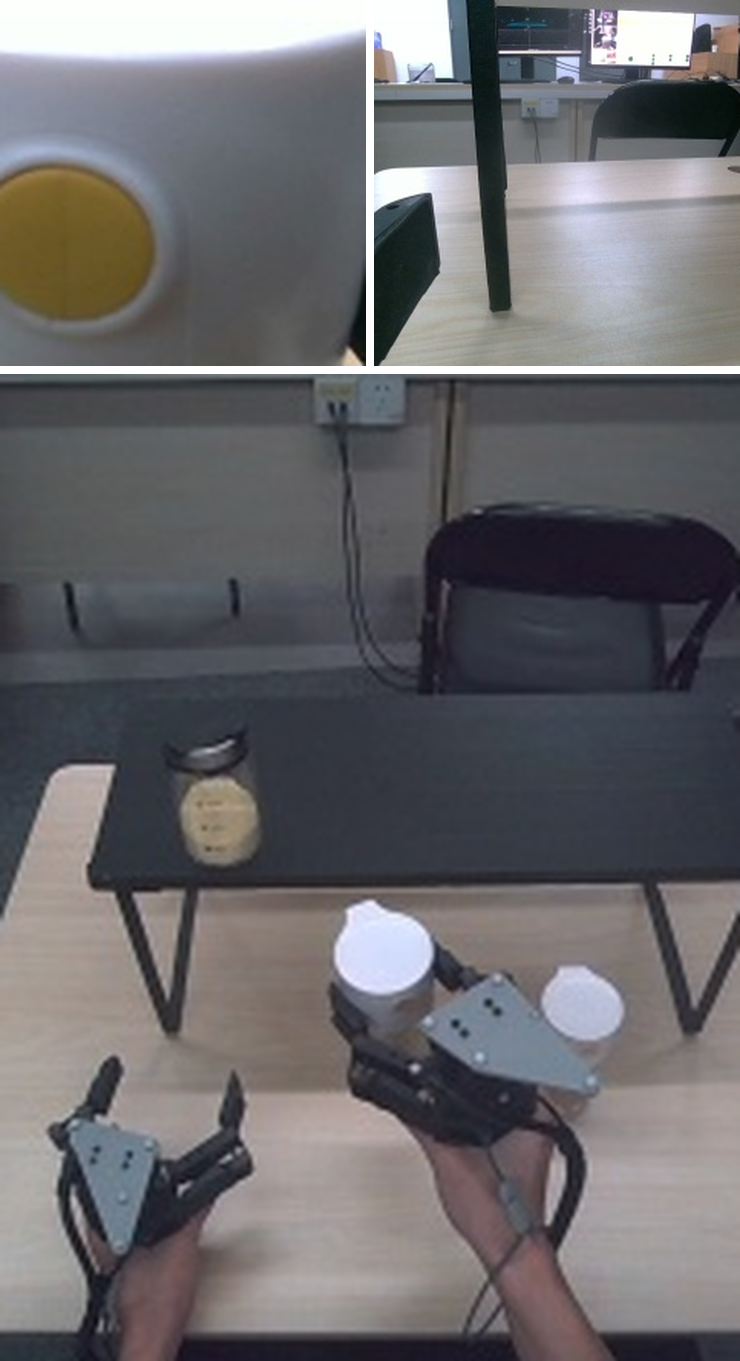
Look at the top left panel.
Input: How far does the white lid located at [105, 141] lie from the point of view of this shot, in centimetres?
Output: 5.7 centimetres.
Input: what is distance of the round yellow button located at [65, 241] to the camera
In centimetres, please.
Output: 6.0 centimetres.
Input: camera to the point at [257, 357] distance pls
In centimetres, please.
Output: 7.3 centimetres.
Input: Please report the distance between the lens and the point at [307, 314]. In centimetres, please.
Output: 7.5 centimetres.
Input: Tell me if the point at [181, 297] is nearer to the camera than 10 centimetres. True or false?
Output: True.
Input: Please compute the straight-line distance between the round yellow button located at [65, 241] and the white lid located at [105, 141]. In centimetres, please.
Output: 1.0 centimetres.
